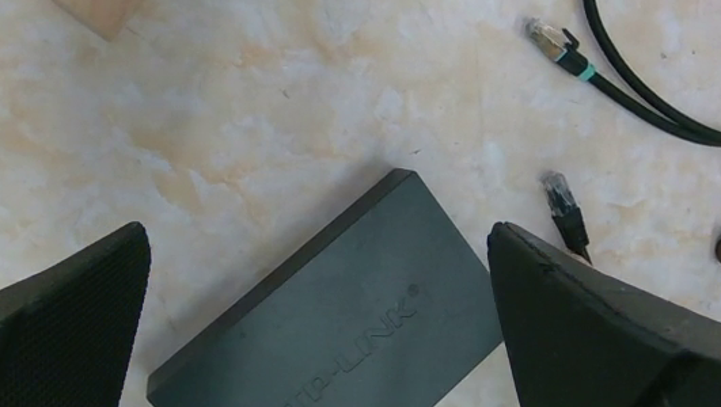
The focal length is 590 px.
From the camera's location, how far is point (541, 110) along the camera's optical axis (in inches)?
12.88

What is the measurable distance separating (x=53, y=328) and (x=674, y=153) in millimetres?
357

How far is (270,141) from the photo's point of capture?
28.3 cm

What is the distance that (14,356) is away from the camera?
82 millimetres

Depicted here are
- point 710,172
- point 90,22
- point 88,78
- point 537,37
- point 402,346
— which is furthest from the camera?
point 710,172

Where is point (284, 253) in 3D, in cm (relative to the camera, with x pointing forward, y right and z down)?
(29.2, -3.8, 2.4)

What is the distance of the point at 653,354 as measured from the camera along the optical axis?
8.1 cm

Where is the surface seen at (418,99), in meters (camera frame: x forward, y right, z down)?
(0.304, 0.030, -0.054)

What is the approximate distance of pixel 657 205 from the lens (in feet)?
1.175

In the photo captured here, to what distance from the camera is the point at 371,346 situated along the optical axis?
0.934 ft

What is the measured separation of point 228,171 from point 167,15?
78mm

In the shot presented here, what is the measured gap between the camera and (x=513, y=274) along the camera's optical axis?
0.134m

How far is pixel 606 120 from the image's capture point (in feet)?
1.118

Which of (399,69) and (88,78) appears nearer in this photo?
(88,78)

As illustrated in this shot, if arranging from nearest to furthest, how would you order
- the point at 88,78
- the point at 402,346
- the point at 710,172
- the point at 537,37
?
the point at 88,78 → the point at 402,346 → the point at 537,37 → the point at 710,172

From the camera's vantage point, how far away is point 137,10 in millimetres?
253

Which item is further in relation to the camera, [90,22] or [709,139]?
[709,139]

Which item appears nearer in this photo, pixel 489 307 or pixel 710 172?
pixel 489 307

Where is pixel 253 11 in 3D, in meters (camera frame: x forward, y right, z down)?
(0.273, -0.052, -0.092)

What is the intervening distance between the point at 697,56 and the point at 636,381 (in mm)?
334

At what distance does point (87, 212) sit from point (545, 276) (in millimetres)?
216

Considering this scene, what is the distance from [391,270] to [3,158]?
183 millimetres

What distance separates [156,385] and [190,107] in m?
0.126
